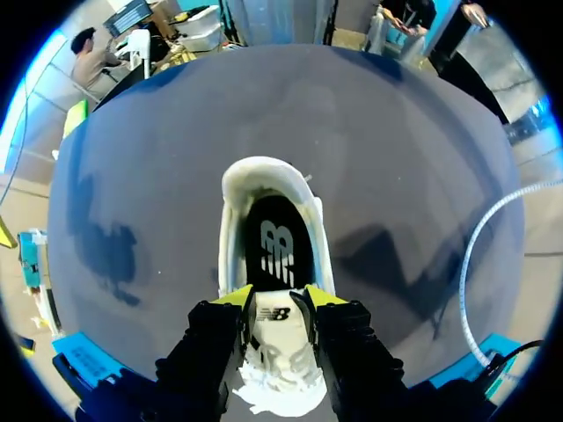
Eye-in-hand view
### Which one's further back, the shoe seen at (230,237) or the black insole seen at (274,243)?
(1) the shoe
(2) the black insole
(2)

### Which one's further back, the surface at (371,241) or the surface at (264,81)?
(1) the surface at (264,81)
(2) the surface at (371,241)
(1)

### Which one's further back, the surface at (229,310) or the surface at (155,324)?
(1) the surface at (155,324)
(2) the surface at (229,310)
(1)

### Which one's further back, the surface at (164,109) or the surface at (376,245)?
(1) the surface at (376,245)
(2) the surface at (164,109)
(2)

### Find the distance between the surface at (211,105) and the camera.
(1) 0.23 metres
(2) 0.14 metres
(1)

### Distance from the black insole seen at (274,243) to the surface at (371,241)?
(1) 0.24 metres
(2) 0.50 metres
(3) 0.12 metres
(4) 1.02 metres
(3)

### The surface at (229,310) to the shoe seen at (230,237), how far?
(1) 0.06 metres
(2) 0.03 metres
(1)

